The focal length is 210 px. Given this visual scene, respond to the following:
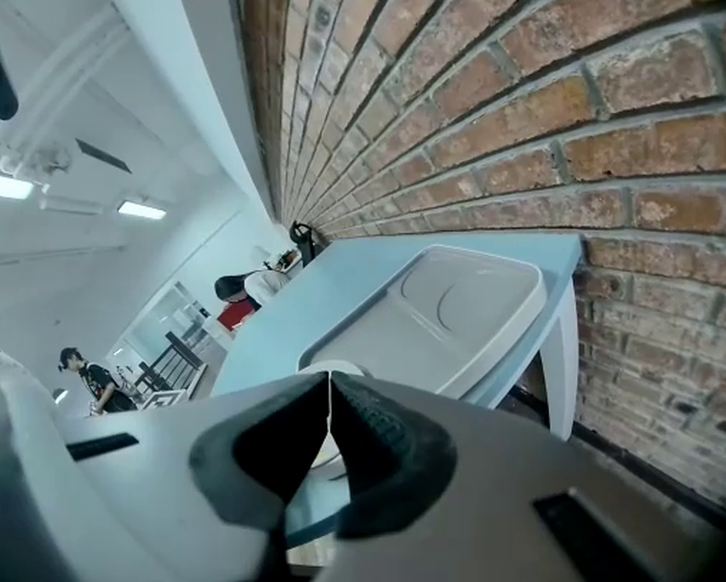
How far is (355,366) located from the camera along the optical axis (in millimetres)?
292

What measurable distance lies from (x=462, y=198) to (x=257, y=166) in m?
1.264

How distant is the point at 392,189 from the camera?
0.463m

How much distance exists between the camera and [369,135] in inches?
14.42

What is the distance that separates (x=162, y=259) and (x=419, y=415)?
4790 mm

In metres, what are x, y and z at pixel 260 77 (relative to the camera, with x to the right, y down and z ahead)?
(-0.279, -0.619, 0.407)

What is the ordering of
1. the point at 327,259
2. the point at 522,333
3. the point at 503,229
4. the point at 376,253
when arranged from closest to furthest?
the point at 522,333 → the point at 503,229 → the point at 376,253 → the point at 327,259

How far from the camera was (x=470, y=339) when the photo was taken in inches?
8.21

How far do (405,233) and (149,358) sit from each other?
5.390 m

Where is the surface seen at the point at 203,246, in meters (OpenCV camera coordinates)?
(-2.960, -0.781, 3.312)

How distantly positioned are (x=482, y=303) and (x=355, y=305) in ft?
0.955

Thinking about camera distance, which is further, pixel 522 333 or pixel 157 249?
pixel 157 249

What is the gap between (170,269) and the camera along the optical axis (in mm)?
3120

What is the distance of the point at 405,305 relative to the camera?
0.318 metres

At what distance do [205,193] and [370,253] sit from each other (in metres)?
4.108

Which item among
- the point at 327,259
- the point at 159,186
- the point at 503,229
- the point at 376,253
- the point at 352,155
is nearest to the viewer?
the point at 503,229

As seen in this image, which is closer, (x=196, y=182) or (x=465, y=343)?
(x=465, y=343)

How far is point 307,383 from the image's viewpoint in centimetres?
9.5

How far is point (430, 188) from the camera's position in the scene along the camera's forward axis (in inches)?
14.57

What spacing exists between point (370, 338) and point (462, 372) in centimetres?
15.9

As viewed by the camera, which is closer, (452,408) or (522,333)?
(452,408)

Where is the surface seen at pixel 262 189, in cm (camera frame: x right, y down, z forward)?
(-84.1, -85.5, 156.9)

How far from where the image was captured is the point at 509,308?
0.198 m
